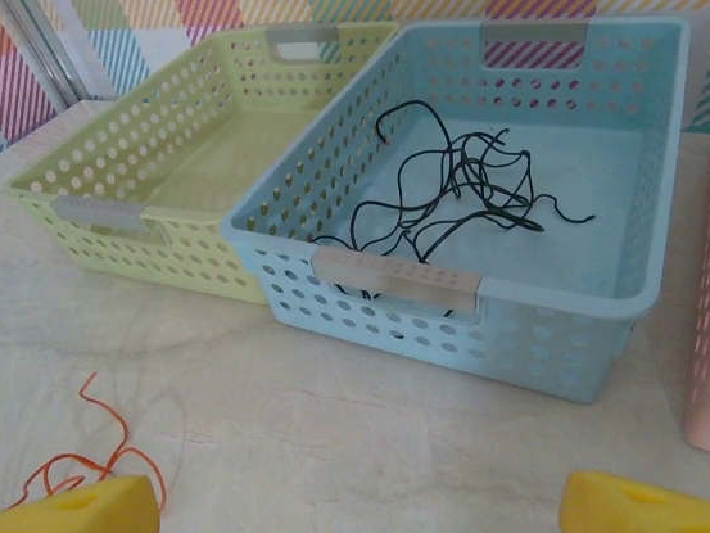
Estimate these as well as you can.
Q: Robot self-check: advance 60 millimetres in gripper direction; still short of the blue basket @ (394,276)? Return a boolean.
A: true
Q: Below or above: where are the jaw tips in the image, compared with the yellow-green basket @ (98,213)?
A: below
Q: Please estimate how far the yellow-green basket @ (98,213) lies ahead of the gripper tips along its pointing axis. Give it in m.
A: roughly 0.237 metres
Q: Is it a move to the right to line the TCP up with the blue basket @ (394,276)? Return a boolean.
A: true
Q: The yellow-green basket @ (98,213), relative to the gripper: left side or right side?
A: left
